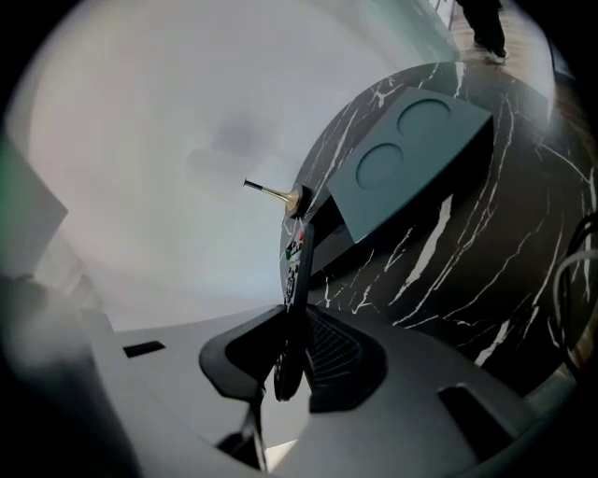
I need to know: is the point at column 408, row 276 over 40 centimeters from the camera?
no

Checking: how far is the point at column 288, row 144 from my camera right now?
51.8 centimeters

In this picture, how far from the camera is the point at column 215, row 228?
61.4 centimeters

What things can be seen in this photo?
A gripper holding a dark, thin object, a teal block with two round recesses, a small gold-coloured item with a black tip, a black table with white veins, some cables and a person's legs.

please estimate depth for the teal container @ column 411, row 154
13.4 centimeters

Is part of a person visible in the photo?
Yes, near the top right.

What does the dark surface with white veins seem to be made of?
Marble or a marble-look material.

